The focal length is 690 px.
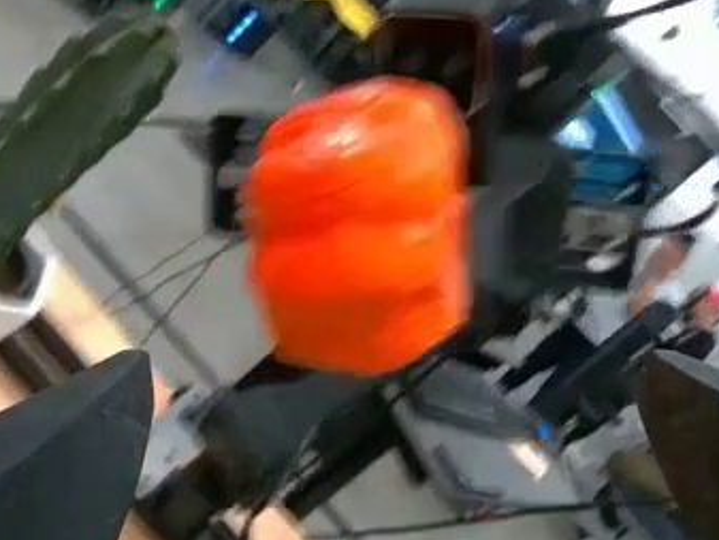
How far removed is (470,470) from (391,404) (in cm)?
16.1

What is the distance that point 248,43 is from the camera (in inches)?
214.18

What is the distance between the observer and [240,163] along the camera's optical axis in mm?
307

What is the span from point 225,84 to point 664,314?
3.368m

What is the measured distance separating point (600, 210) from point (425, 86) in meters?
0.087

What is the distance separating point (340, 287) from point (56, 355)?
565 millimetres

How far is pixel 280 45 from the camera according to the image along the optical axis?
5.597 meters

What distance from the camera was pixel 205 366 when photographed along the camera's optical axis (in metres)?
2.547

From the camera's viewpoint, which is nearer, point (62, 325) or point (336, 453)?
point (62, 325)

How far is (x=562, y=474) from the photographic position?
1.488 m

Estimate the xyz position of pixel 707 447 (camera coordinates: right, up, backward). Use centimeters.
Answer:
(4.4, -2.3, -9.0)

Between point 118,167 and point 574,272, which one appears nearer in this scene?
point 574,272

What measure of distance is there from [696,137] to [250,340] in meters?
3.296

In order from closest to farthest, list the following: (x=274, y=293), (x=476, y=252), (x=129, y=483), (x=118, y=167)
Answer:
1. (x=129, y=483)
2. (x=274, y=293)
3. (x=476, y=252)
4. (x=118, y=167)

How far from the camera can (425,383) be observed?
1185 millimetres

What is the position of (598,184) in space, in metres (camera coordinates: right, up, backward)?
(0.094, 0.034, -0.278)

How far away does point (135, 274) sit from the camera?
103.39 inches

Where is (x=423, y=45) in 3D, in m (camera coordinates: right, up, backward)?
(0.026, 0.092, -0.283)

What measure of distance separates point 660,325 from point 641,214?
328.7cm

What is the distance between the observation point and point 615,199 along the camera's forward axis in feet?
0.912

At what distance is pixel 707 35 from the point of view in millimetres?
4165

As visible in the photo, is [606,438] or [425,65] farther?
[606,438]

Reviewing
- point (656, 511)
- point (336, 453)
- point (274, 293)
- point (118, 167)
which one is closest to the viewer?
point (274, 293)
